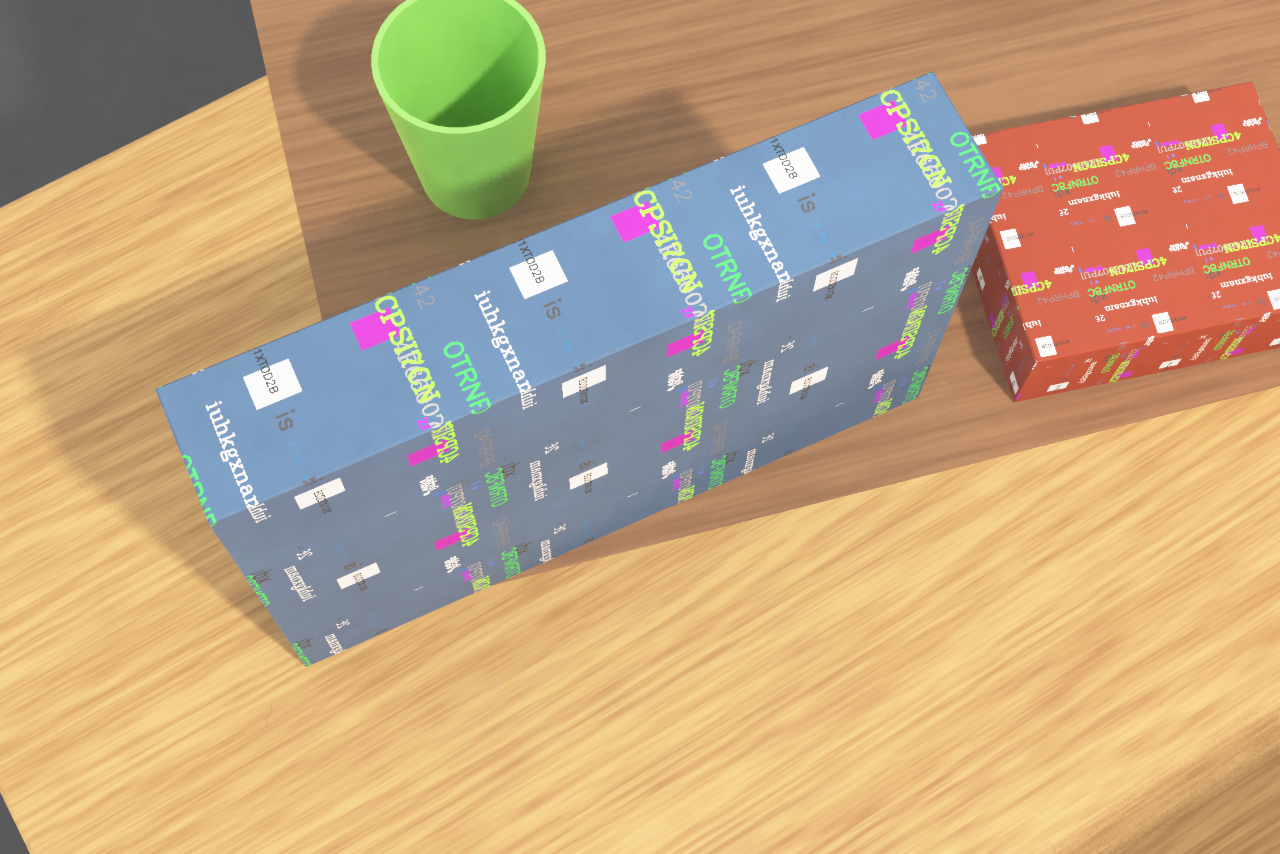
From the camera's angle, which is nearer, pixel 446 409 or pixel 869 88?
pixel 446 409

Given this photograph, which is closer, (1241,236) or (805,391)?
(805,391)

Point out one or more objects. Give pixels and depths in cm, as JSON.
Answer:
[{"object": "cup", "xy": [463, 87], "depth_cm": 87.6}]

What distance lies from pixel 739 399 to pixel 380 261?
0.738ft

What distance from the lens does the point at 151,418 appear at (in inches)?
33.46

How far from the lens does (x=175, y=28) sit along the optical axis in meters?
1.677

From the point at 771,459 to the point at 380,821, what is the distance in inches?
9.39

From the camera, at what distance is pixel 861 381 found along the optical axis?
2.609 feet

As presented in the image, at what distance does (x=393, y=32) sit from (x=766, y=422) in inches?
9.52

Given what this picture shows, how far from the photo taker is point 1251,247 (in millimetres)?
832

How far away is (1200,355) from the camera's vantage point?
2.796 feet

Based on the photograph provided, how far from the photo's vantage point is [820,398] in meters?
0.791

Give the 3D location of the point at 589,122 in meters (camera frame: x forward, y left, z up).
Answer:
(0.908, 0.025, 0.152)

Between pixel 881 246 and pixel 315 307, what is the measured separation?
32.0cm

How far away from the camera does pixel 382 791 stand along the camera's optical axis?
0.789 meters

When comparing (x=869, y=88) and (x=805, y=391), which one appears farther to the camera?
(x=869, y=88)

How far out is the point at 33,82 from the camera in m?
1.655

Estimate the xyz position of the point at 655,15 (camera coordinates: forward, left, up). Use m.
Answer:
(0.931, -0.008, 0.211)
